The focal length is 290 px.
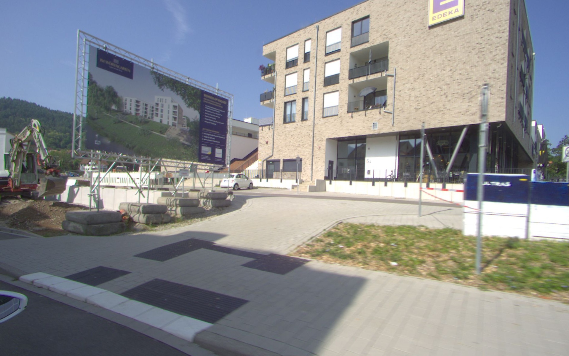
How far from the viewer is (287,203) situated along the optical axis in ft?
39.4

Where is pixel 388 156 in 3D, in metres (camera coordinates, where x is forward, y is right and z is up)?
(27.32, 9.74, 2.39)

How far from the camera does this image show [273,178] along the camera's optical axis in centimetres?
2918

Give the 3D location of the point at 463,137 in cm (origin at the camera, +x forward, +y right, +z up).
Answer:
(2158, 1326, 328)

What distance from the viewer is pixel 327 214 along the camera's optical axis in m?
9.47

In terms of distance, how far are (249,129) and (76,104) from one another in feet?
148

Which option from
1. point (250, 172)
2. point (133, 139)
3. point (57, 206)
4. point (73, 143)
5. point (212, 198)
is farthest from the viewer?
point (250, 172)

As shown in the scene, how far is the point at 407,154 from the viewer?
91.9ft

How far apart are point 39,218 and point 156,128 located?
7108mm

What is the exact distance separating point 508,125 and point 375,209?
679 inches

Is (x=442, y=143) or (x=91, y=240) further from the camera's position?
(x=442, y=143)

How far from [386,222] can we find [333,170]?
23.3 meters

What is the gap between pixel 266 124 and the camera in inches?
1411

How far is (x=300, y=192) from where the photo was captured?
23.6 meters

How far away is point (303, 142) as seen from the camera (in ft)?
104

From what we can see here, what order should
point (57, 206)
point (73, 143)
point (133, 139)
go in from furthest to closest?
1. point (57, 206)
2. point (133, 139)
3. point (73, 143)

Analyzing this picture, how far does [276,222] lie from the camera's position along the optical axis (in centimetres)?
852

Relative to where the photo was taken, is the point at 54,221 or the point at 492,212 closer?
the point at 492,212

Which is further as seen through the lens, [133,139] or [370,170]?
[370,170]

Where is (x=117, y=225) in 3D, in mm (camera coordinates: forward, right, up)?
(8932, -5146, -1230)

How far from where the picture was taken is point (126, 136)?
32.0ft

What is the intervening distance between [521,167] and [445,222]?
47.7 metres

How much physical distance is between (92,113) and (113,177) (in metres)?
13.8
